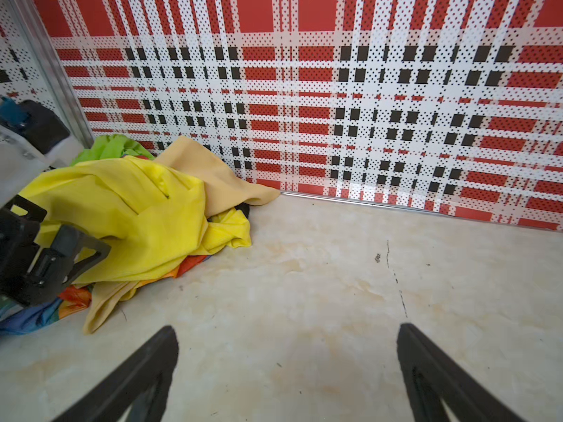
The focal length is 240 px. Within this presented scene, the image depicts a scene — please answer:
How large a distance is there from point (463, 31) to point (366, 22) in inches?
5.94

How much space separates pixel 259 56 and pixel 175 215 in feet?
1.109

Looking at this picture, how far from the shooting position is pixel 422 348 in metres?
0.077

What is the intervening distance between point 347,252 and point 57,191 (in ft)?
1.385

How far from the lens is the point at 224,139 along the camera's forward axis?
0.596 m

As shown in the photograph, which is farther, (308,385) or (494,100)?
(494,100)

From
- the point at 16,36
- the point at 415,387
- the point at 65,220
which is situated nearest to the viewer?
the point at 415,387

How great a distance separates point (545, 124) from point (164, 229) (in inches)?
25.23

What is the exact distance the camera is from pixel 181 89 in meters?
0.552

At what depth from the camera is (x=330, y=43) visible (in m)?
0.421

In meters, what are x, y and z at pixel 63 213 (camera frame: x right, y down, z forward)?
(-0.269, 0.003, 0.299)

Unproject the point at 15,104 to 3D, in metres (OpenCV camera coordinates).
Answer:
(-0.223, -0.083, 0.202)

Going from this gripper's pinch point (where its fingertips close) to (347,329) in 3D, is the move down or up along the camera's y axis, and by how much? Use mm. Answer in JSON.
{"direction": "down", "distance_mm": 91}

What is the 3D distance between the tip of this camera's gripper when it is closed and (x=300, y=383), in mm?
202

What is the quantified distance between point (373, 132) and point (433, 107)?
0.111 m

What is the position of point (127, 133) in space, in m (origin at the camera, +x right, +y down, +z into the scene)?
(-0.421, -0.201, 0.655)

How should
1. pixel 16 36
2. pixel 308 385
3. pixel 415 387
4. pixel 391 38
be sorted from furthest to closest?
pixel 16 36
pixel 391 38
pixel 308 385
pixel 415 387

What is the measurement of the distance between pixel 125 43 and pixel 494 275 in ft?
2.700

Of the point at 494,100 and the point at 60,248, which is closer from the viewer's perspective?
the point at 60,248

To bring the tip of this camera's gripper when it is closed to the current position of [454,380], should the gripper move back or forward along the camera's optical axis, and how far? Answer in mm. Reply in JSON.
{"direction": "back", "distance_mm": 31}

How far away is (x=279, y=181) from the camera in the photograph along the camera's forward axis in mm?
619

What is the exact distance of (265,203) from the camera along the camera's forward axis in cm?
52.7

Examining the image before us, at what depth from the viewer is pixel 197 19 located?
0.459 meters

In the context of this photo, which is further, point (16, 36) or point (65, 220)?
point (16, 36)

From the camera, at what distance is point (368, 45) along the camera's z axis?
40.7 cm

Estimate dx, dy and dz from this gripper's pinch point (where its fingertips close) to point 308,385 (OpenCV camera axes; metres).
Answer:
(0.027, 0.125, 0.157)

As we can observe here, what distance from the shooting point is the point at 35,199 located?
0.311 meters
